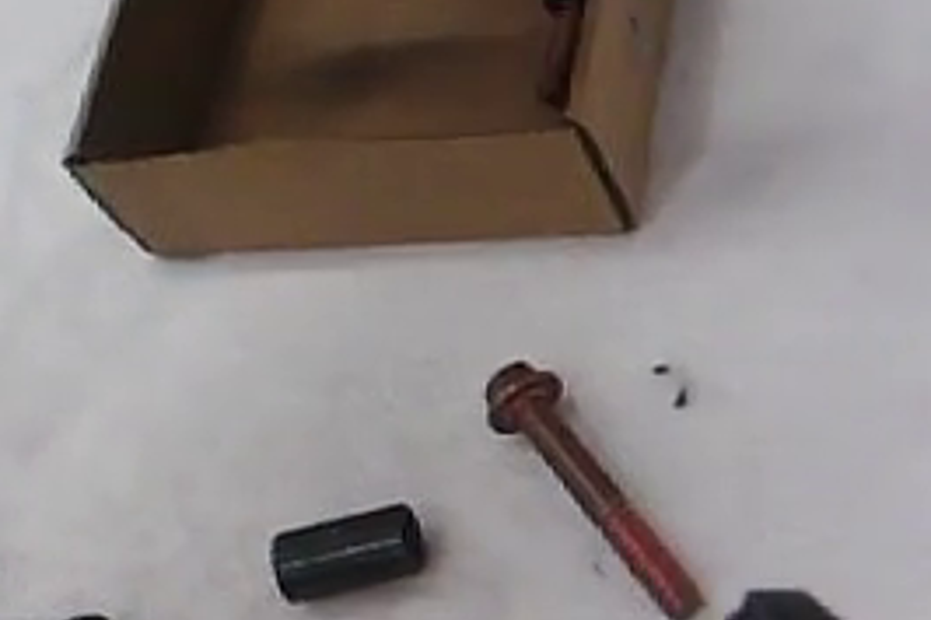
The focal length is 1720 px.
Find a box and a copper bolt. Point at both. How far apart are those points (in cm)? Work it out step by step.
Box: at (372, 96), depth ~ 47.3 cm
Copper bolt: at (523, 394), depth ~ 39.4 cm
Difference in the image plane ~ 8.1 cm
Depth difference = 47.3 - 39.4 = 7.9 cm
Total distance = sqrt(difference in the image plane**2 + depth difference**2) = sqrt(8.1**2 + 7.9**2) = 11.3 cm
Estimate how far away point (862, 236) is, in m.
0.39
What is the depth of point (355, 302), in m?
0.44
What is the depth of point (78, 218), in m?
0.49
